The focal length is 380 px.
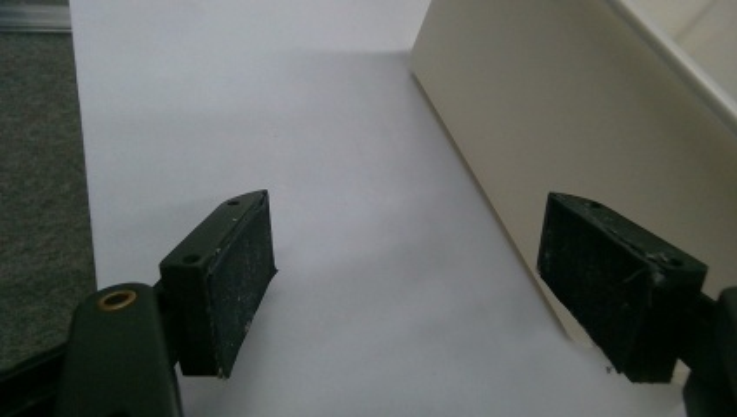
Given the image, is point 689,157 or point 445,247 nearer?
point 689,157

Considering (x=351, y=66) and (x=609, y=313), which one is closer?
(x=609, y=313)

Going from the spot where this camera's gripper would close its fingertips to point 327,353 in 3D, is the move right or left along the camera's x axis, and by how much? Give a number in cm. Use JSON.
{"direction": "left", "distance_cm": 2.3}

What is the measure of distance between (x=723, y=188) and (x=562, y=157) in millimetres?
43

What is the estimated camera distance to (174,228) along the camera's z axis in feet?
0.393

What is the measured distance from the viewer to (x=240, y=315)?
0.079m

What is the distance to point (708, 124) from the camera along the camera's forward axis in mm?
89

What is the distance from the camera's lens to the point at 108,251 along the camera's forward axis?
0.111 meters

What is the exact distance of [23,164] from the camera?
76.2 cm

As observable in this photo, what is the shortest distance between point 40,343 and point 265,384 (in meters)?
0.751

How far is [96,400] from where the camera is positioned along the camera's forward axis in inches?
1.82

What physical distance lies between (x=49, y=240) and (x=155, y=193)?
784 mm

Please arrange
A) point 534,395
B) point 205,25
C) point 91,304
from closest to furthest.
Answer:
point 91,304 < point 534,395 < point 205,25

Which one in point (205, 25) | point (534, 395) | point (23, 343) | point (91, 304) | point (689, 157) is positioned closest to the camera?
point (91, 304)

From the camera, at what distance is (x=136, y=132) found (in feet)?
0.436

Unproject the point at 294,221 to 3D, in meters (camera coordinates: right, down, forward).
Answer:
(-0.026, 0.005, 0.134)

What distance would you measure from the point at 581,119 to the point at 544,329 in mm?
77

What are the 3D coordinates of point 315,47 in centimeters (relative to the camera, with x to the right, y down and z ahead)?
(-2.5, -7.9, 18.4)

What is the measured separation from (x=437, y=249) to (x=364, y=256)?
30 millimetres

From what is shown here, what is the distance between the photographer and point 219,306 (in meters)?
0.069

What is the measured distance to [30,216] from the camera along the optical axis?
71.5 centimetres

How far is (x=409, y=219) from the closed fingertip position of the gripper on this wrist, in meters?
0.037

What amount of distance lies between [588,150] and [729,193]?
0.119 ft

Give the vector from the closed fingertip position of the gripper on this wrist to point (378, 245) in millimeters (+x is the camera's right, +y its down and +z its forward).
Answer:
(-7, 7, 26)

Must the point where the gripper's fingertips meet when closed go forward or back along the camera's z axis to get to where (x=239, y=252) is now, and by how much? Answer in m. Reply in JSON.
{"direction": "back", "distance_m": 0.035}

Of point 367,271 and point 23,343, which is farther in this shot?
point 23,343

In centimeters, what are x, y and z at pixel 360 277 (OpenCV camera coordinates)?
(-0.2, 2.4, 13.1)
